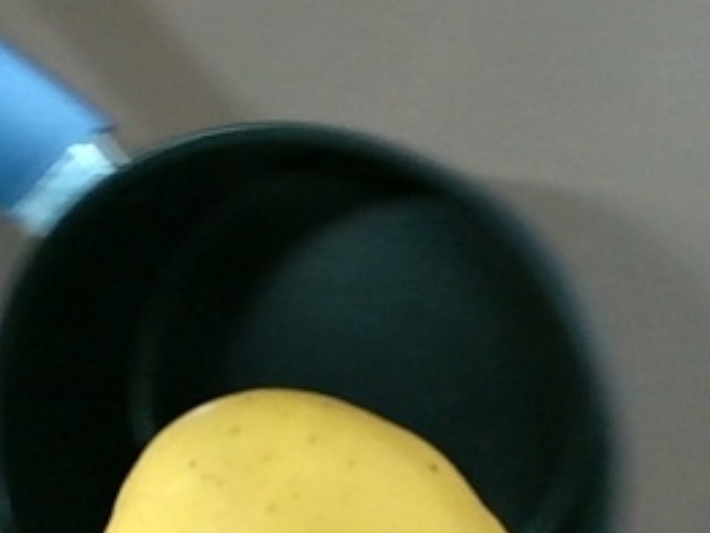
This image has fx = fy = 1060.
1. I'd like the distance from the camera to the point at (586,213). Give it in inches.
roughly 12.6in
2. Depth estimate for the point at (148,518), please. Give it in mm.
roughly 122mm
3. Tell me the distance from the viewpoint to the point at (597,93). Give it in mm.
roughly 315mm
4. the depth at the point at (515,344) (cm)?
roughly 32.3cm
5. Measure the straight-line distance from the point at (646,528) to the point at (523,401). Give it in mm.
roughly 55mm
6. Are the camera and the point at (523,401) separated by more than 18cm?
yes
